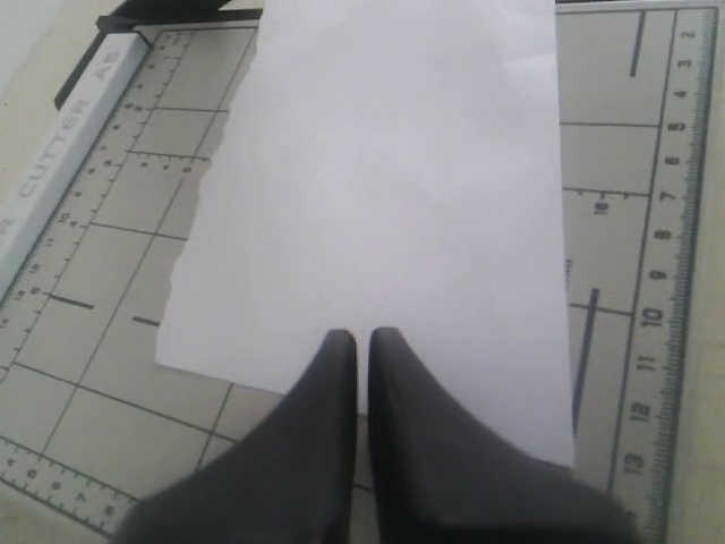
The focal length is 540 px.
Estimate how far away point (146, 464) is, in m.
0.14
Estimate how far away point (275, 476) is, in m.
0.06
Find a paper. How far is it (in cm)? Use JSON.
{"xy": [381, 187], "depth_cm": 15.7}
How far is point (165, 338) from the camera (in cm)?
15.9
